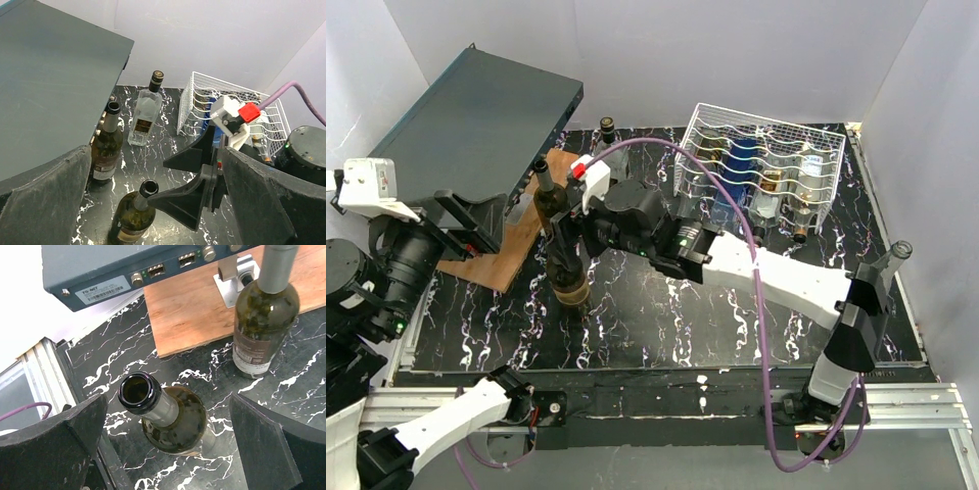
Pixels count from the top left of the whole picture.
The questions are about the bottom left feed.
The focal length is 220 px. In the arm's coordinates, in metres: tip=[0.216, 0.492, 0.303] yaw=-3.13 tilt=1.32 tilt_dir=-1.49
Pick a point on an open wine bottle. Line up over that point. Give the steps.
Open wine bottle: at (173, 416)
Where the gripper would land: (185, 418)
Gap right in the image ~ -0.006 m
Gap up in the image ~ -0.002 m
Image right, in the arm's axes = (cos(yaw), sin(yaw)) = (cos(-3.13), sin(-3.13)) = (-1.000, -0.012)
Image up, in the arm's axes = (-sin(yaw), cos(yaw)) = (0.012, -1.000)
Move = gap right * image right + gap up * image up = -0.006 * (-1.000, -0.012) + (-0.002) * (0.012, -1.000) = (0.006, 0.002) m
New position = tip + move = (0.216, 0.492) + (0.006, 0.002) = (0.222, 0.494) m
Distance to move = sqrt(0.006**2 + 0.002**2) = 0.006 m
Lined up before moving (within 0.02 m)? 0.006 < 0.02, so yes
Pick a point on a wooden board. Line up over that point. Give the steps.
Wooden board: at (199, 311)
Where the gripper would land: (185, 418)
Gap right in the image ~ 0.007 m
Gap up in the image ~ 0.278 m
Image right, in the arm's axes = (cos(yaw), sin(yaw)) = (cos(-3.13), sin(-3.13)) = (-1.000, -0.012)
Image up, in the arm's axes = (-sin(yaw), cos(yaw)) = (0.012, -1.000)
Move = gap right * image right + gap up * image up = 0.007 * (-1.000, -0.012) + 0.278 * (0.012, -1.000) = (-0.004, -0.278) m
New position = tip + move = (0.216, 0.492) + (-0.004, -0.278) = (0.212, 0.214) m
Distance to move = sqrt((-0.004)**2 + (-0.278)**2) = 0.278 m
Lined up before moving (within 0.02 m)? 0.278 >= 0.02, so no
